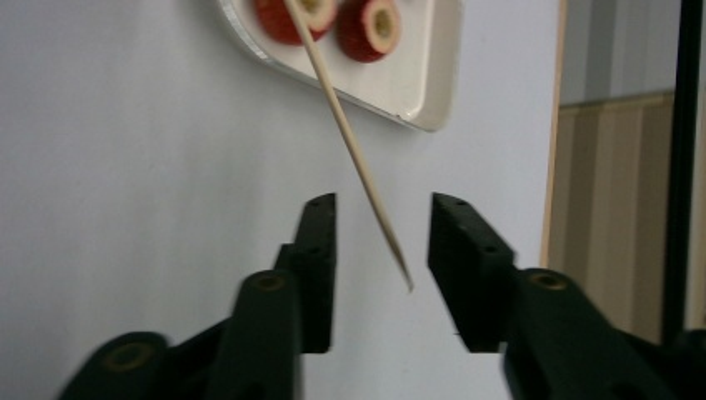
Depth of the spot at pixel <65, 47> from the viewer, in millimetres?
102 mm
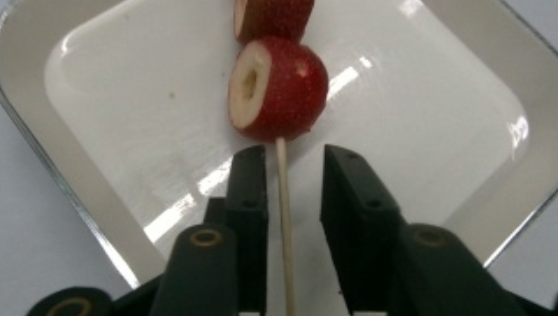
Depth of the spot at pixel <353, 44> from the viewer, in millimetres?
143 mm
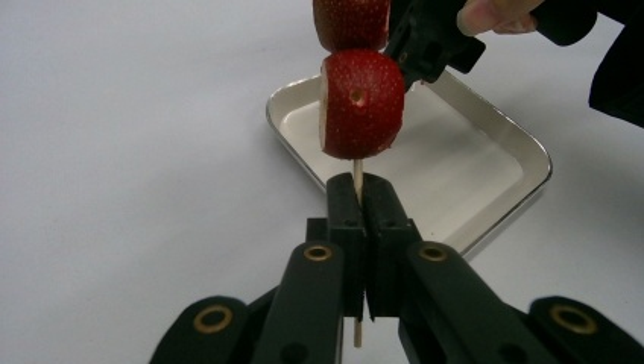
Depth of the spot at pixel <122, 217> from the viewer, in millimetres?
172 mm
